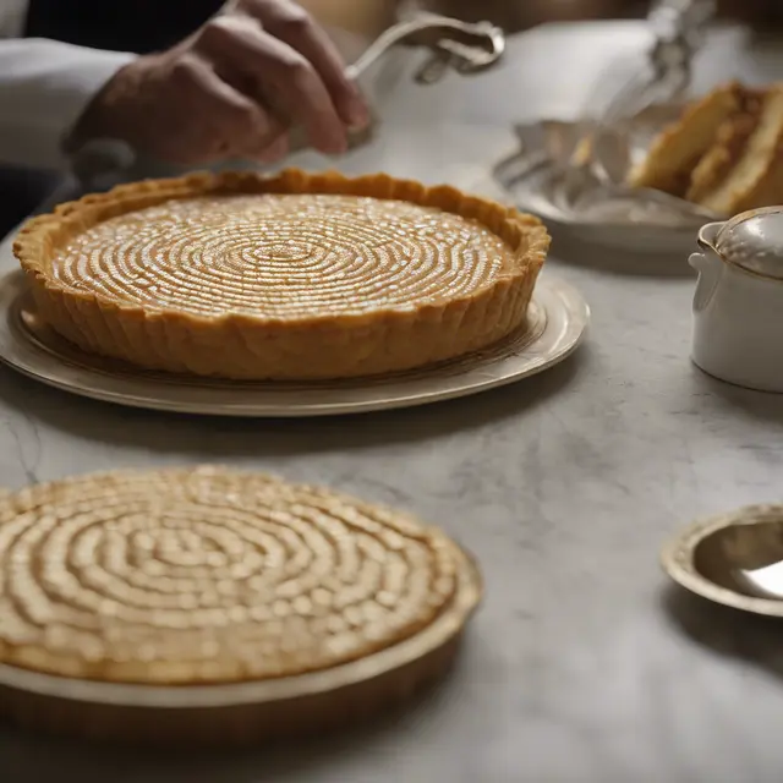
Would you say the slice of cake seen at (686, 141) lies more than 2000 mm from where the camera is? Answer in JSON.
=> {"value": false}
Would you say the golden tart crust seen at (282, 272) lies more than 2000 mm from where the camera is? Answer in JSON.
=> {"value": false}
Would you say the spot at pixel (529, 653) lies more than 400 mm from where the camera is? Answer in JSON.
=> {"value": true}
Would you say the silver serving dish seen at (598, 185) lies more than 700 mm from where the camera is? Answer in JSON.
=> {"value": true}
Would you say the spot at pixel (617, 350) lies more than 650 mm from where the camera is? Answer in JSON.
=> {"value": true}
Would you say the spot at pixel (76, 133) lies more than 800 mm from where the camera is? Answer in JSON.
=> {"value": true}
